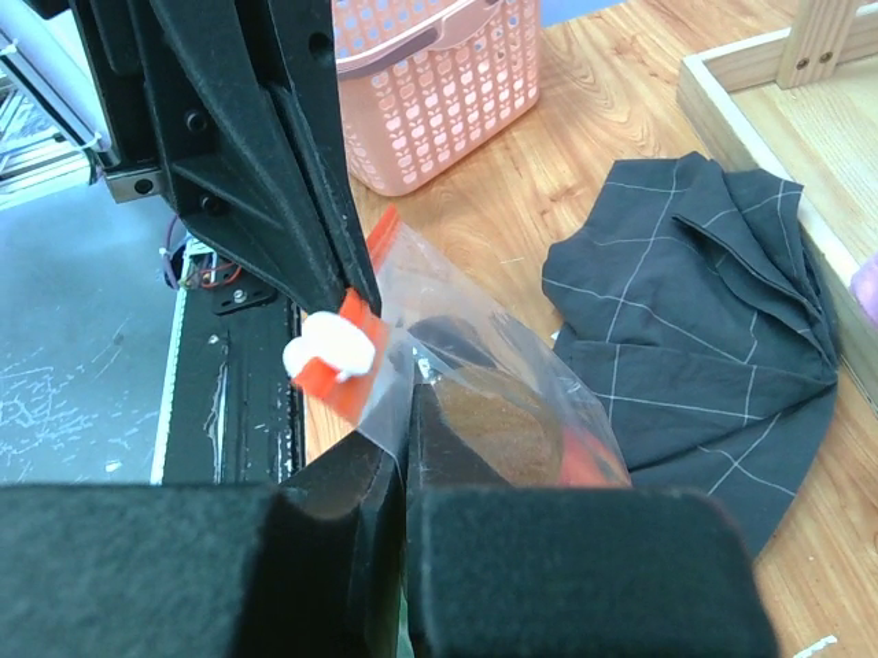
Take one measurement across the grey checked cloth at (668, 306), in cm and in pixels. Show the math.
Actual span ~ 21.4 cm
Edge pixels: (560, 242), (833, 403)
Span in the image = sqrt((833 - 560)**2 + (403 - 242)**2) = 317 px
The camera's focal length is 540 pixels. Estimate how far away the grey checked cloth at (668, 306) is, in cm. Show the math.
Depth = focal length * actual span / span in the image = 540 * 21.4 / 317 = 36.5 cm
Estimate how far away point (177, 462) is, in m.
0.457
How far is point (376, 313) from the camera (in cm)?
14.5
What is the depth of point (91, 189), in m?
0.760
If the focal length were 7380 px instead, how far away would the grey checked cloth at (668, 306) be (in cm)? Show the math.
Depth = focal length * actual span / span in the image = 7380 * 21.4 / 317 = 498.2 cm
